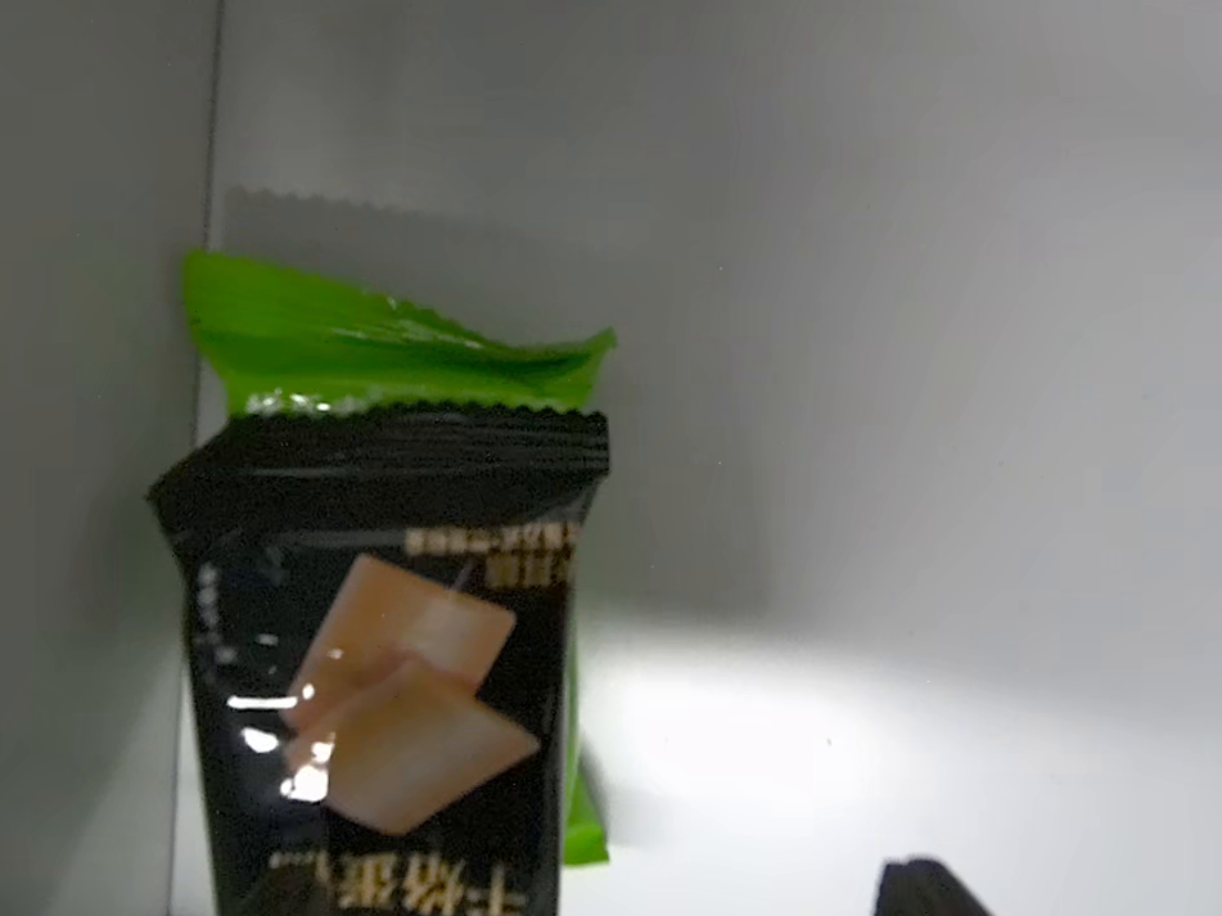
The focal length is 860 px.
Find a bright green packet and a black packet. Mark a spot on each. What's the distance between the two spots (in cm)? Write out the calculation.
Bright green packet: at (387, 339), depth ≈ 10.8 cm
Black packet: at (402, 698), depth ≈ 9.3 cm
Gap in the image plane ≈ 3.8 cm
Depth gap = 10.8 - 9.3 = 1.5 cm
Total distance = √(gap in the image plane² + depth gap²) = √(3.8² + 1.5²) = 4.1 cm
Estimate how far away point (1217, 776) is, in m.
0.130
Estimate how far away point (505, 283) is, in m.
0.110
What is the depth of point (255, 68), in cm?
10.7
